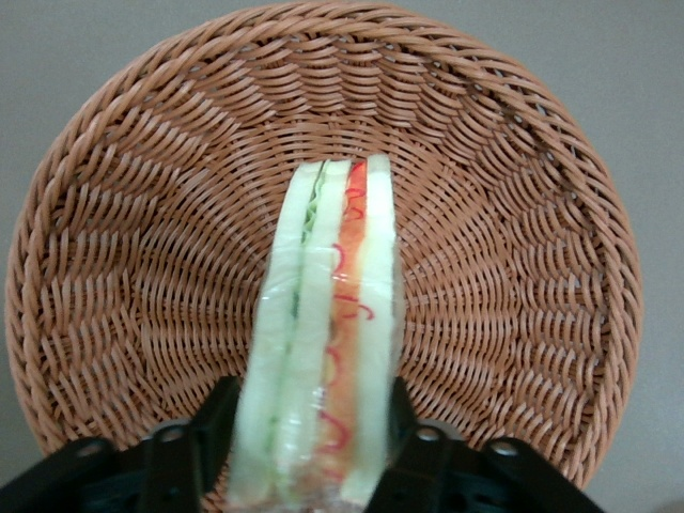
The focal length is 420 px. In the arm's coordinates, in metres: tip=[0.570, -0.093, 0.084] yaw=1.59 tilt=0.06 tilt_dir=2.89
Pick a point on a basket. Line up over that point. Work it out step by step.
Basket: pixel (513, 214)
Spot straight below the gripper: (314, 394)
Offset right in the image ≈ 0.103 m
Offset up in the image ≈ 0.070 m
Image right, in the arm's axes = (cos(yaw), sin(yaw)) = (cos(1.59), sin(1.59)) = (-0.019, 1.000)
Image up, in the arm's axes = (-sin(yaw), cos(yaw)) = (-1.000, -0.019)
Move = offset right × image right + offset up × image up = 0.103 × (-0.019, 1.000) + 0.070 × (-1.000, -0.019) = (-0.072, 0.102) m
New position = tip + move = (0.570, -0.093) + (-0.072, 0.102) = (0.498, 0.009) m
Length of the move = √((-0.072)² + 0.102²) = 0.125 m
Lined up before moving (within 0.02 m)? 0.125 ≥ 0.02, so no
